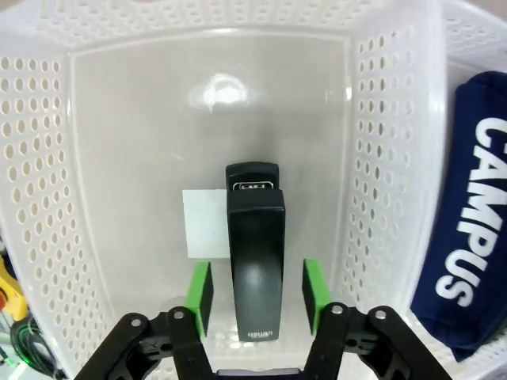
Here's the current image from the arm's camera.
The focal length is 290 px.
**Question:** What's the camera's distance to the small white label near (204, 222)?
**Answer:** about 19.0 centimeters

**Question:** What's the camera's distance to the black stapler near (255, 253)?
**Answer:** about 14.1 centimeters

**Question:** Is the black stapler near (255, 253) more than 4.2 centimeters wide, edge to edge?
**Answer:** no

